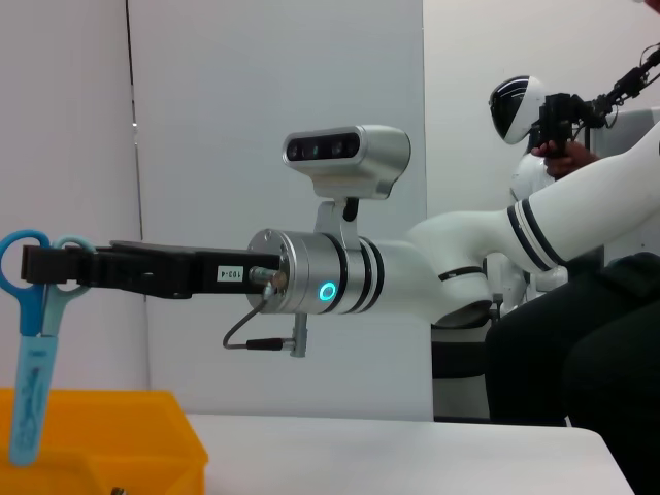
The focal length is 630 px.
Operator: Give the depth of the surface at (151, 236) relative to the camera.
Robot: 2.9 feet
Operator: The surface at (461, 172) is further than the surface at (514, 339) by how much?
Robot: 4.4 feet
Operator: Can you measure the surface at (483, 104) to the yellow trash can located at (98, 438)?
Robot: 7.3 feet
Operator: Depth-wise, the yellow trash can located at (98, 438) or the surface at (467, 126): which comes first?
Robot: the yellow trash can located at (98, 438)
Operator: Distance of the surface at (569, 415) from camera < 2 feet?
Robot: no
